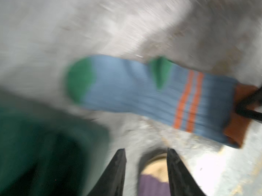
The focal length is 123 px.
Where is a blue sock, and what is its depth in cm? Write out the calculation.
Location: (145, 92)
Endpoints: (69, 68), (231, 111)
Size in pixels = √((231 - 69)² + (111 - 68)²) = 168 px
Physical size ≈ 29.4 cm
Depth = focal length × physical size / size in pixels = 123 × 29.4 / 168 = 21.5 cm
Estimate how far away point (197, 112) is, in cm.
20.3
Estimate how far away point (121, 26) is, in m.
0.24
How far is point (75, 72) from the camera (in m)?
0.24
